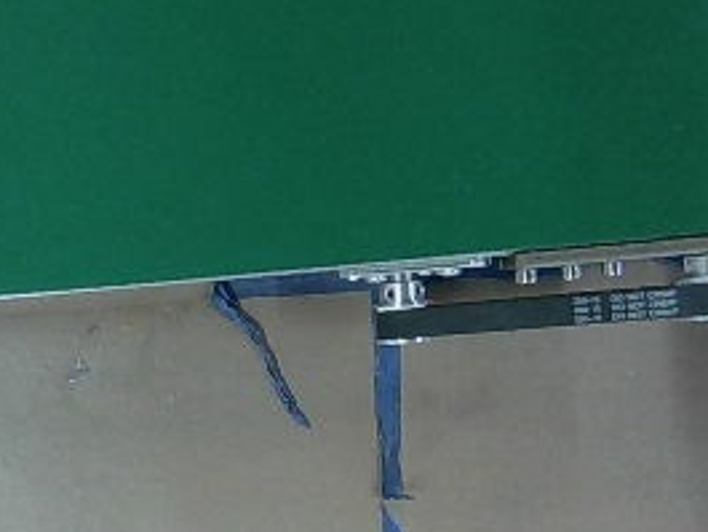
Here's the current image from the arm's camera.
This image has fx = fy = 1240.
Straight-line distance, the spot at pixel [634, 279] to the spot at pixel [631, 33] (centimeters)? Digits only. 7.9
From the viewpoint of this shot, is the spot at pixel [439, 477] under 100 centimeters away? yes
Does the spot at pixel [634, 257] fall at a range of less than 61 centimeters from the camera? yes
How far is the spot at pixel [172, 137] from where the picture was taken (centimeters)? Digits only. 39.8
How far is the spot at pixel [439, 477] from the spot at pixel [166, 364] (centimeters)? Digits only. 11.3
